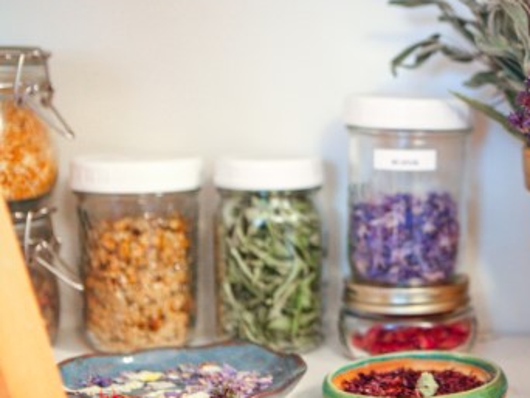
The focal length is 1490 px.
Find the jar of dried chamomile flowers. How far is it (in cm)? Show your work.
Pixel: (137, 250)
Edges: (135, 160), (140, 347)
Span in the image = √((140 - 135)² + (347 - 160)²) = 187 px
Actual span ≈ 12.2 cm
Depth = focal length · actual span / span in the image = 1490 · 12.2 / 187 = 97.2 cm
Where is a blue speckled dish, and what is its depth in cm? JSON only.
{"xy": [165, 361], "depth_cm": 91.1}
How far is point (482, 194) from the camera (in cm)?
104.3
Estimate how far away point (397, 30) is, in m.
1.027
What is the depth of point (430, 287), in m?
0.961
